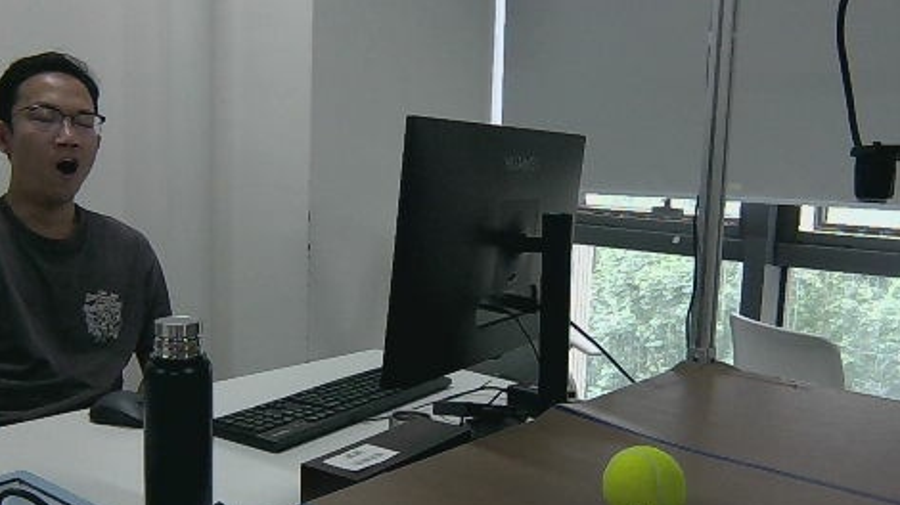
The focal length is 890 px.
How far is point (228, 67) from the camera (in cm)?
260.7
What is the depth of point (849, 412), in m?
1.113
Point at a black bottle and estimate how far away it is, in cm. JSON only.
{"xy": [175, 423], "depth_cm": 91.8}
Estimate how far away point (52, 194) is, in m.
1.598
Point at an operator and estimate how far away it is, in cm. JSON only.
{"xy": [22, 293], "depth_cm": 156.8}
